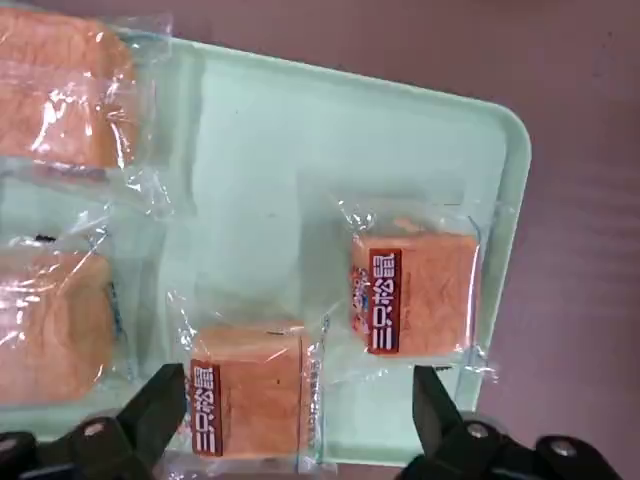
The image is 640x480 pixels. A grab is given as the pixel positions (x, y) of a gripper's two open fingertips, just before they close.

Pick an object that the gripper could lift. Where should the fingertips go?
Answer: [[186, 384], [326, 378]]

